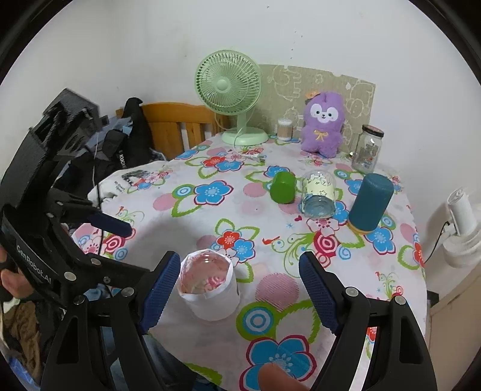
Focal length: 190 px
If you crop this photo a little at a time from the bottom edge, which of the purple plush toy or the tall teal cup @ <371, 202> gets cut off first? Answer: the tall teal cup
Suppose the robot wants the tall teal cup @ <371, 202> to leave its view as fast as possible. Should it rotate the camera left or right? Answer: left
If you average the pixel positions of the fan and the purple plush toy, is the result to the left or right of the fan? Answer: right
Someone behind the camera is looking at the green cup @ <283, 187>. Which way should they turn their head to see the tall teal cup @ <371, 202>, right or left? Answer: right
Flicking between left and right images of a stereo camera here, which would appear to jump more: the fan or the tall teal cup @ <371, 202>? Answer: the tall teal cup
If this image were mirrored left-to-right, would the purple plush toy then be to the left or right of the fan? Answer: left
